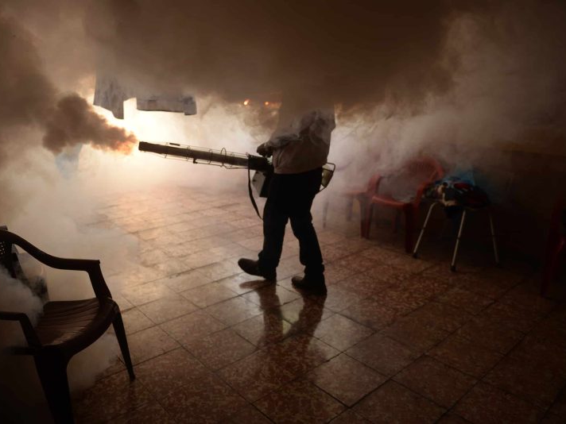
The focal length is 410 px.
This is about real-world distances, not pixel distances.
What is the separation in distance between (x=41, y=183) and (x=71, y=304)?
4.76 feet

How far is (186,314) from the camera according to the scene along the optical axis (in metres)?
3.32

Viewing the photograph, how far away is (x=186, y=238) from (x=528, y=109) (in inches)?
152

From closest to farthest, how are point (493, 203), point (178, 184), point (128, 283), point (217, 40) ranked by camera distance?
1. point (217, 40)
2. point (128, 283)
3. point (493, 203)
4. point (178, 184)

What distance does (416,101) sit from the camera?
2.83m

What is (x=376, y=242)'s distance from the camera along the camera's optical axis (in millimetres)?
5121

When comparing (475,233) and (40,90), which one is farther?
(475,233)

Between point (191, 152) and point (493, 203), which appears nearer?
point (191, 152)

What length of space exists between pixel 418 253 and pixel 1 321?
4.06 m

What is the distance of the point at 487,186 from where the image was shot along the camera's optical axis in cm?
479

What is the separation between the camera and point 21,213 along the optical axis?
3182mm

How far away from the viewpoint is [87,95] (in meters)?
2.82

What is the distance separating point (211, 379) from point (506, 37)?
8.92 feet

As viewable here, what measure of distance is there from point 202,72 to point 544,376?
291 centimetres

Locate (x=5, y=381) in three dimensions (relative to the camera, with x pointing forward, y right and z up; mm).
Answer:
(2072, -1407, -859)

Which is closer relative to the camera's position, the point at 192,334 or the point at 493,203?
the point at 192,334

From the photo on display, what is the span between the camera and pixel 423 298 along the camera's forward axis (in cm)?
366

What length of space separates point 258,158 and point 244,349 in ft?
5.27

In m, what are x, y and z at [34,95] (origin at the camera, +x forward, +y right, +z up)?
(2.54, -1.54, 0.72)

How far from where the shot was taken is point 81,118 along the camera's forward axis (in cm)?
275

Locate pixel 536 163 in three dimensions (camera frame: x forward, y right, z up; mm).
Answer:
(4484, 2774, 536)

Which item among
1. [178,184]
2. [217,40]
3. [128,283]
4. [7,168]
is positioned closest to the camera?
[217,40]

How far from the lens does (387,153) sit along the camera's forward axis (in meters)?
5.26
